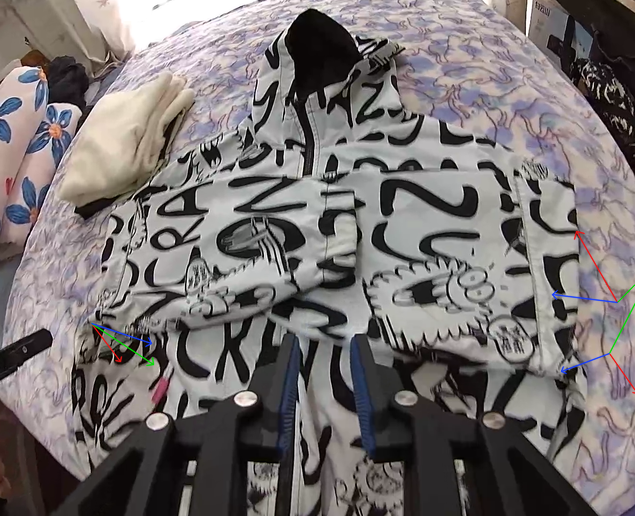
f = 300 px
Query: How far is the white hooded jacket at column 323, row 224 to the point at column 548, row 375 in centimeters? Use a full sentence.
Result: In the real scene, the white hooded jacket at column 323, row 224 and the point at column 548, row 375 are separated by 27.0cm, point to point.
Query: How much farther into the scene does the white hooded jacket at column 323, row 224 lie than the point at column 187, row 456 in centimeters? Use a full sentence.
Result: The depth offset of the white hooded jacket at column 323, row 224 relative to the point at column 187, row 456 is 24.3cm.
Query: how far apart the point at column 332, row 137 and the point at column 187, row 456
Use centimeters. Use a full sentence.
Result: Going straight from the point at column 332, row 137 to the point at column 187, row 456 covers 39.6cm.
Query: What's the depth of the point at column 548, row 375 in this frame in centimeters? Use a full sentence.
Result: The point at column 548, row 375 lies at roughly 18.4cm from the camera.
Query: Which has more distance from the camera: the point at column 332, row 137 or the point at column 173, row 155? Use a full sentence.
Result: Looking at the point at column 173, row 155 and the point at column 332, row 137, the one further back is the point at column 173, row 155.
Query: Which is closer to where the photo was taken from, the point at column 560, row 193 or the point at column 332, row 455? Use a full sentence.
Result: Comparing the point at column 560, row 193 and the point at column 332, row 455, the smaller distance from the camera belongs to the point at column 332, row 455.
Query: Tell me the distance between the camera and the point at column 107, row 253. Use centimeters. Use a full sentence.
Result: Relative to the camera, the point at column 107, row 253 sits at a depth of 39.1cm.
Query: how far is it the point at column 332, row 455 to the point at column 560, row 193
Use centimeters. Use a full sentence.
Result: As the crow flies, the point at column 332, row 455 to the point at column 560, row 193 is 37.2cm.
